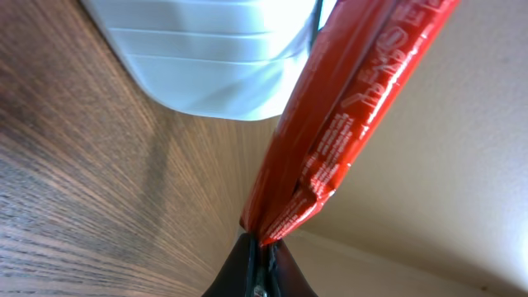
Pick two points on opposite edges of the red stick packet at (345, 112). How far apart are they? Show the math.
Real size ≈ 2.4 cm
Edge pixels: (298, 82), (373, 130)
Apparent size = √((373 - 298)² + (130 - 82)²) = 89 px
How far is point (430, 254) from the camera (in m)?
0.62
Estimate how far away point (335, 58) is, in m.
0.07
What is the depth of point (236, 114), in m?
0.11
